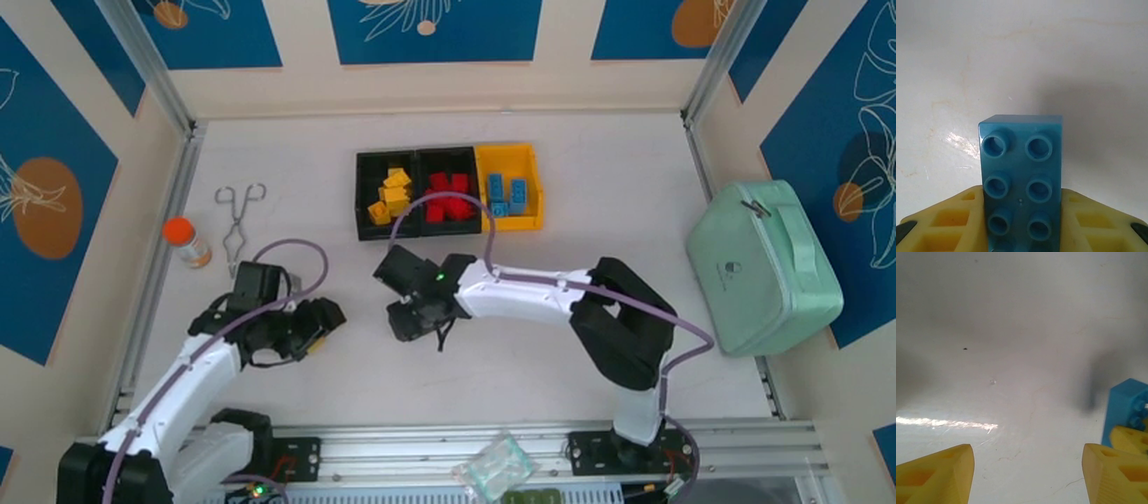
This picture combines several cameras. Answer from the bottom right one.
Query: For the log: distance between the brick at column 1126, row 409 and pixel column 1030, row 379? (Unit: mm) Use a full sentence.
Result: The 3D distance between the brick at column 1126, row 409 and pixel column 1030, row 379 comes to 80 millimetres.
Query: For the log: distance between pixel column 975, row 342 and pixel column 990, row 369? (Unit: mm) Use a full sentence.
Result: The 3D distance between pixel column 975, row 342 and pixel column 990, row 369 comes to 20 millimetres.
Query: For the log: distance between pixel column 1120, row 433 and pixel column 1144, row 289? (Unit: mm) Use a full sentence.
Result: The 3D distance between pixel column 1120, row 433 and pixel column 1144, row 289 comes to 155 millimetres.
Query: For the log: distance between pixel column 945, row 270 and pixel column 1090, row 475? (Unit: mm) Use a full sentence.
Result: The 3D distance between pixel column 945, row 270 and pixel column 1090, row 475 comes to 117 millimetres.
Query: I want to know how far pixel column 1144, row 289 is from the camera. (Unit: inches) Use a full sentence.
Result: Pixel column 1144, row 289 has a depth from the camera of 8.4 inches.
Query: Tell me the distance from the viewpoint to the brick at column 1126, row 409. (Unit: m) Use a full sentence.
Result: The brick at column 1126, row 409 sits 0.161 metres from the camera.
